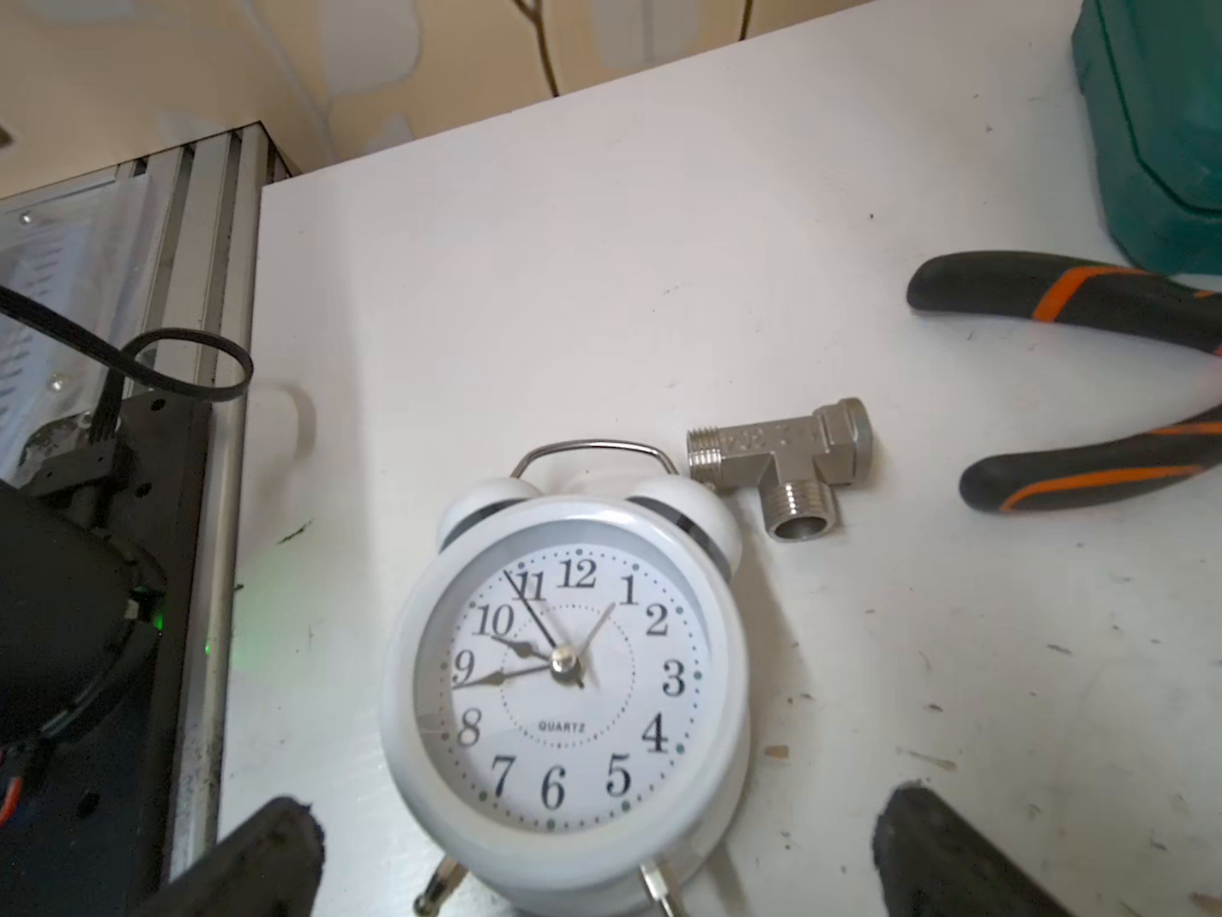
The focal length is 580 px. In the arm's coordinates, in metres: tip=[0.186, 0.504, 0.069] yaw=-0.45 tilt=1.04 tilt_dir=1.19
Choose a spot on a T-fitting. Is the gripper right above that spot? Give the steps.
T-fitting: pixel (773, 465)
Going straight down, the gripper lands at: (600, 840)
Gap right in the image ≈ 0.051 m
Gap up in the image ≈ 0.095 m
Image right, in the arm's axes = (cos(yaw), sin(yaw)) = (cos(-0.45), sin(-0.45)) = (0.900, -0.435)
Image up, in the arm's axes = (-sin(yaw), cos(yaw)) = (0.435, 0.900)
Move = gap right × image right + gap up × image up = 0.051 × (0.900, -0.435) + 0.095 × (0.435, 0.900) = (0.087, 0.063) m
Target = tip + move = (0.186, 0.504) + (0.087, 0.063) = (0.273, 0.567) m
Length of the move = √(0.087² + 0.063²) = 0.107 m
Lined up (within 0.02 m)? 0.107 ≥ 0.02, so no
